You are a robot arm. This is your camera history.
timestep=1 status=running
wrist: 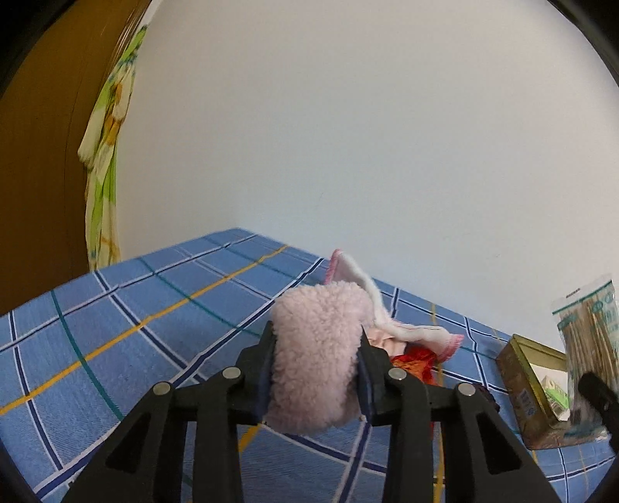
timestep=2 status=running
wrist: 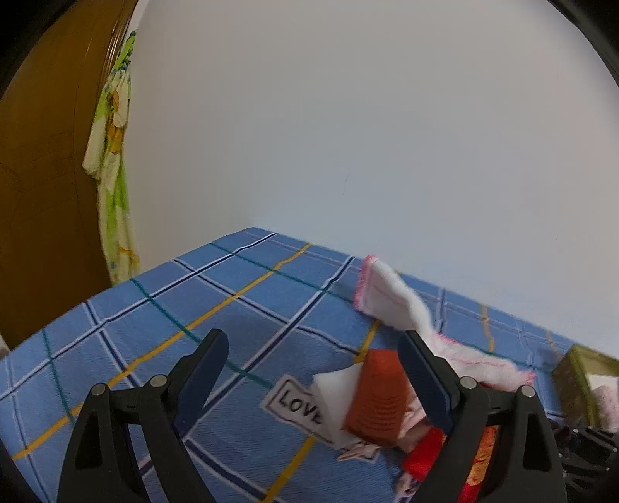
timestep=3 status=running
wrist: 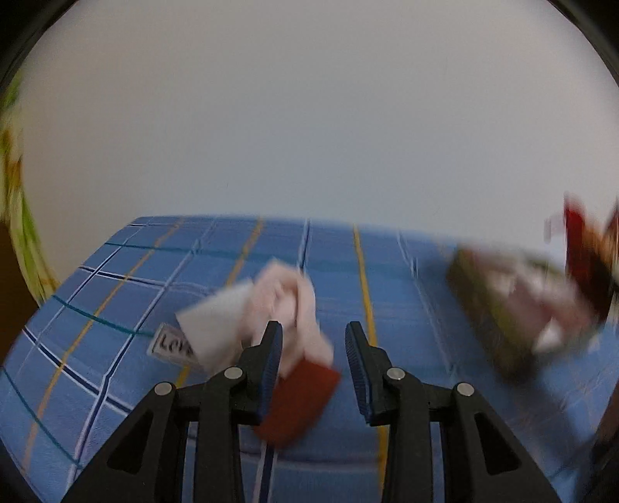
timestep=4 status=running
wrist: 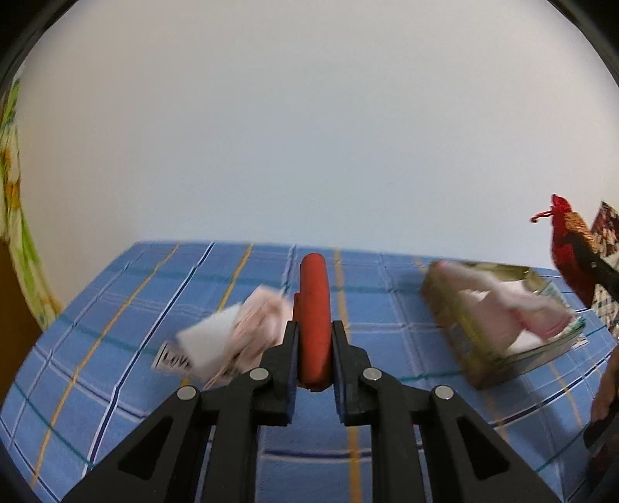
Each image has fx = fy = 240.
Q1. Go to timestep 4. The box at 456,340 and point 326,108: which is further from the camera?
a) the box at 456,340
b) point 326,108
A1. b) point 326,108

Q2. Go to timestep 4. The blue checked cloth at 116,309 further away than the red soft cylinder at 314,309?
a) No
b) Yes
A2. b) Yes

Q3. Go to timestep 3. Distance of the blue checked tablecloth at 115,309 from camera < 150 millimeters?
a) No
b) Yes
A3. a) No

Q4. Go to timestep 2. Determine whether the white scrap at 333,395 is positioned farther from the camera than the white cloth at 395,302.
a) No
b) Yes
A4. a) No

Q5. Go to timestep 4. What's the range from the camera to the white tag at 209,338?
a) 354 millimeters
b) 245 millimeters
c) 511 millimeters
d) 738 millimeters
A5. b) 245 millimeters

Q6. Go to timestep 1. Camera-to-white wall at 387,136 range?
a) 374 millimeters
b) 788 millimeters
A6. a) 374 millimeters

